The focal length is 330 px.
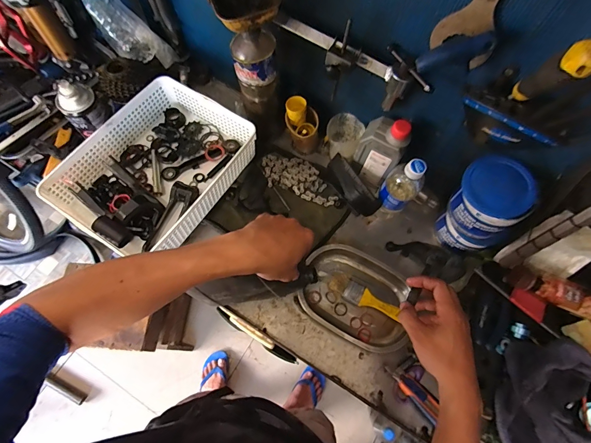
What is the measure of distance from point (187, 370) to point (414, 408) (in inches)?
39.96

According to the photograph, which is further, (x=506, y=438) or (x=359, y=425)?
(x=359, y=425)

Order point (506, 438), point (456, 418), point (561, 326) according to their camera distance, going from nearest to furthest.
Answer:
point (456, 418) < point (506, 438) < point (561, 326)

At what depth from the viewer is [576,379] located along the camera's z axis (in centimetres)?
48.5

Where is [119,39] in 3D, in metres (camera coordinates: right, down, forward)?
(-0.359, -0.372, 0.667)

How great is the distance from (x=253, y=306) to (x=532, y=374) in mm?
441

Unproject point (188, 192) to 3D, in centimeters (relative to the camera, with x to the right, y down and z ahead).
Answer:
(-20.0, -5.4, 61.3)

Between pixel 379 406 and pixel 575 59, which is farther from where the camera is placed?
pixel 379 406

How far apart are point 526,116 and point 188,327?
4.428ft

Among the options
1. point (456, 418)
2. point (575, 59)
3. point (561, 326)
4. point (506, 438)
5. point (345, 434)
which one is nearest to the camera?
point (575, 59)

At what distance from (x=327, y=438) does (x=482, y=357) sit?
0.326 m

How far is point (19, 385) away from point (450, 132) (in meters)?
0.616

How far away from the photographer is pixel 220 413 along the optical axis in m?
0.490

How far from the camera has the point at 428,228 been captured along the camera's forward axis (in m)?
0.688

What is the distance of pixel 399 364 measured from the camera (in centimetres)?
56.1

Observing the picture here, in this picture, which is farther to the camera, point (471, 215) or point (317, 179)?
point (317, 179)

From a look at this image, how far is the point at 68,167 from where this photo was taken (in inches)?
22.91

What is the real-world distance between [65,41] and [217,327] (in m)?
1.150

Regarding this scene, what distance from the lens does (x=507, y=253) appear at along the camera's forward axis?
0.566 metres

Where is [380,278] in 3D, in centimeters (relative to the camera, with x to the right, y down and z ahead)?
(16.3, 10.8, 62.4)

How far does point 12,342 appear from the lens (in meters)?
0.275

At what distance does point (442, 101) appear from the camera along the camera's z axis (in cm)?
50.4

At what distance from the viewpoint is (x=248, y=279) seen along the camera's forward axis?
472 millimetres
